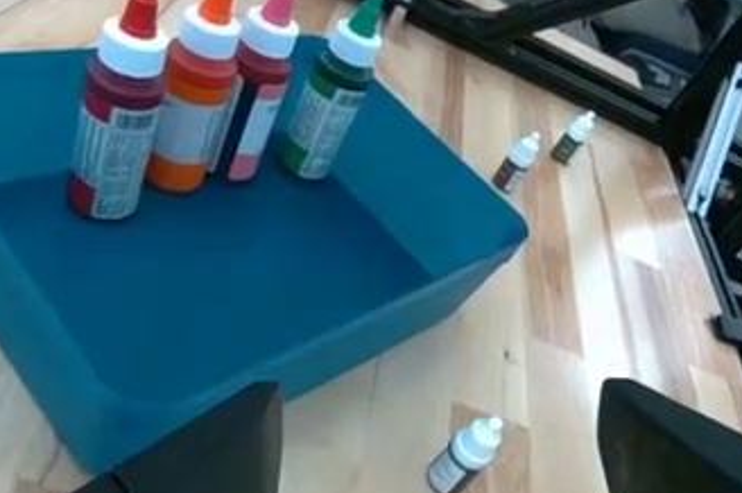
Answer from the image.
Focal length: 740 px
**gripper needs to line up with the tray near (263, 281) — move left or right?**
left

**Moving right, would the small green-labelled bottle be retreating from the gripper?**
No

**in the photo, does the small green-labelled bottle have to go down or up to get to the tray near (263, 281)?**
down

